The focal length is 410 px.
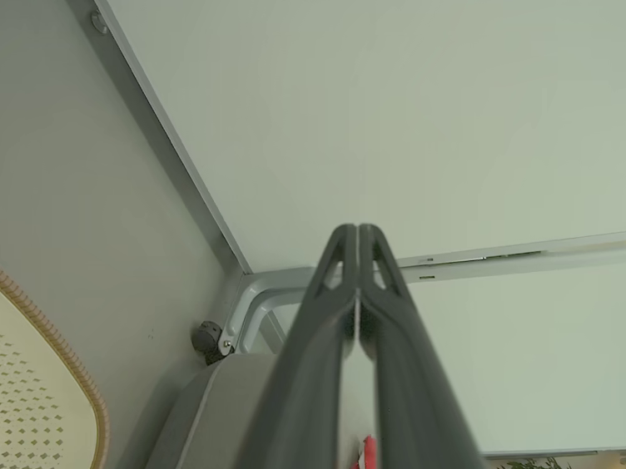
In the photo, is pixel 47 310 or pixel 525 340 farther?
pixel 525 340

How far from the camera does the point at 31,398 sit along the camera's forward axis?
1.461 feet

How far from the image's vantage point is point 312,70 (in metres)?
0.633

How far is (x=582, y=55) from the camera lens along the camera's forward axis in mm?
553

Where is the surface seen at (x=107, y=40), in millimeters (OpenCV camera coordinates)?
(-353, -335, 706)

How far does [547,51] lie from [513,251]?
41.6 cm

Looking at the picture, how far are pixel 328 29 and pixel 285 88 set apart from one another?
0.388ft

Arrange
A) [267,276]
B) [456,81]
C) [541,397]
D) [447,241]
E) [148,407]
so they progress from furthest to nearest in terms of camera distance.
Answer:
[541,397]
[267,276]
[447,241]
[148,407]
[456,81]

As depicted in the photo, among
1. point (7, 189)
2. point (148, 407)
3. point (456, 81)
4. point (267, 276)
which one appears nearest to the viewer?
point (7, 189)

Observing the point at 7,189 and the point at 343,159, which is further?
the point at 343,159

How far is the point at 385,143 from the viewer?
2.296 ft

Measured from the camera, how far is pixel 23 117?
0.553m

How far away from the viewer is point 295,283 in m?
0.951

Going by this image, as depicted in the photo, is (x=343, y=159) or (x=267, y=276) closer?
(x=343, y=159)

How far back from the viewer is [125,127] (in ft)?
2.400

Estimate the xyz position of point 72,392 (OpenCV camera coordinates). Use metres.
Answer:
(-0.247, 0.164, 0.441)

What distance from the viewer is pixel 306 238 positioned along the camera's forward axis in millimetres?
877

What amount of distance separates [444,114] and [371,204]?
0.223m

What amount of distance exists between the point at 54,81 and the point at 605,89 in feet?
2.715

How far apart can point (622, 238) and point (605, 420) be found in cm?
79.2

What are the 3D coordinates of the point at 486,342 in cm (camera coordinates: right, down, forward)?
(44.8, 27.9, 103.0)

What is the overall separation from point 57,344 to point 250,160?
447 millimetres

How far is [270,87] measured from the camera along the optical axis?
0.662 meters
